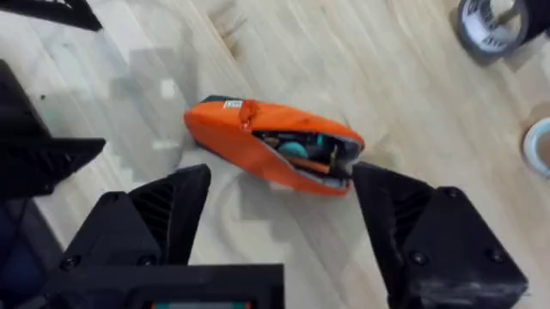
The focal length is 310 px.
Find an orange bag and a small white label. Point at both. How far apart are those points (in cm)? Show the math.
Orange bag: pixel (285, 144), depth ≈ 40.6 cm
Small white label: pixel (232, 103), depth ≈ 41.4 cm
Gap in the image plane ≈ 8.9 cm
Depth gap = 41.4 - 40.6 = 0.8 cm
Straight-line distance = sqrt(gap in the image plane^2 + depth gap^2) = sqrt(8.9^2 + 0.8^2) = 8.9 cm
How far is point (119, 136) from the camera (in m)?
0.459
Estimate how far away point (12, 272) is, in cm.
46.2
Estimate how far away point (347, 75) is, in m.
0.452
